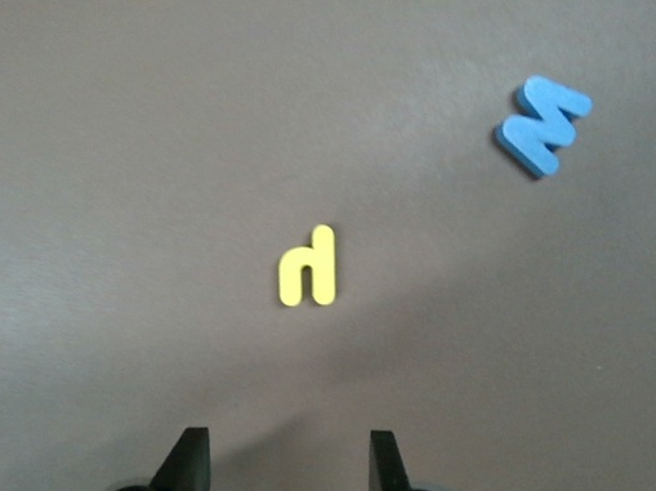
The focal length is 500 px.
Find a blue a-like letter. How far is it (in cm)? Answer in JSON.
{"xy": [531, 137], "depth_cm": 21.8}
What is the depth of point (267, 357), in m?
0.222
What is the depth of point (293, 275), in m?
0.212
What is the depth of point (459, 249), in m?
0.226
